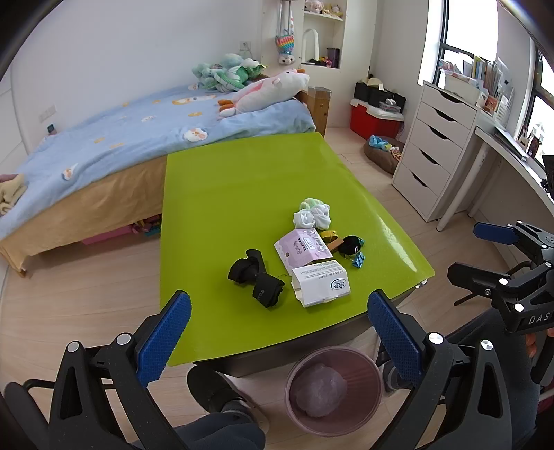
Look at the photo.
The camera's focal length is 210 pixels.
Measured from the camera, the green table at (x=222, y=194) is 43.6 cm away.
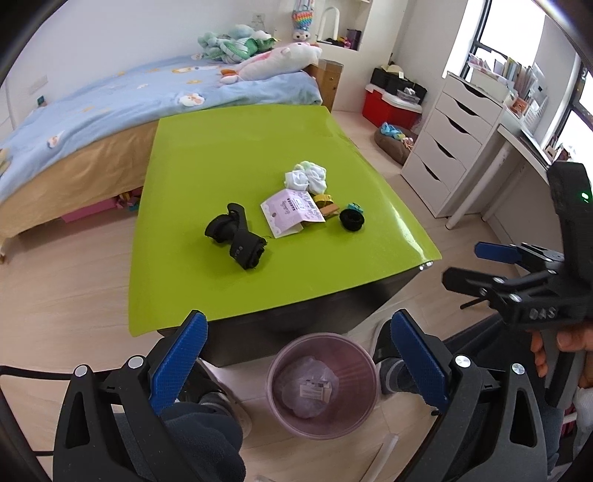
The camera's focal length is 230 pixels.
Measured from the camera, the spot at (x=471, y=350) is 22.9 cm away.
